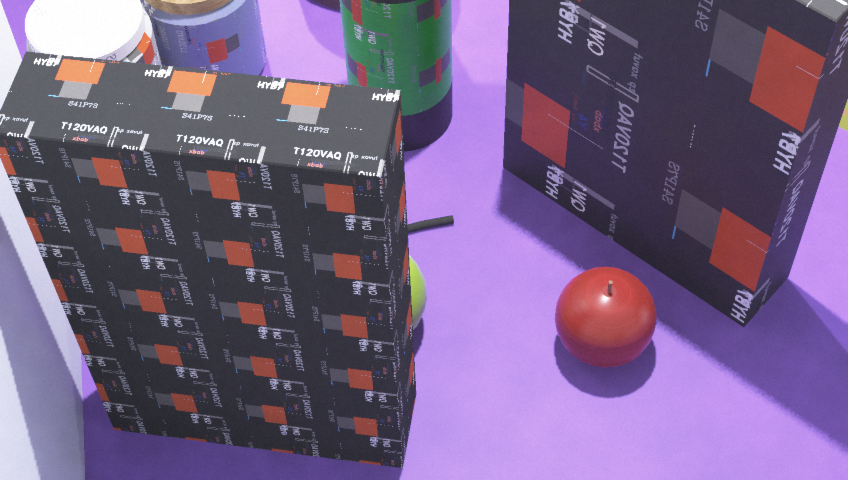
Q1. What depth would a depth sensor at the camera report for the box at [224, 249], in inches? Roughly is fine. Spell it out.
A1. twenty-eight inches

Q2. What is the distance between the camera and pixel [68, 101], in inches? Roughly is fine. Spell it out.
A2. twenty-seven inches

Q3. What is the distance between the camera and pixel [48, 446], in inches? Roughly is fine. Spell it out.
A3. thirty-one inches

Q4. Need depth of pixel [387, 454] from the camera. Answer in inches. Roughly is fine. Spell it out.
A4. thirty-four inches

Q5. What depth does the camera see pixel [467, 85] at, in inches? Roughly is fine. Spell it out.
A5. forty-two inches

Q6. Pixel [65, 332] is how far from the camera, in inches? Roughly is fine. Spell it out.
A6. thirty-five inches

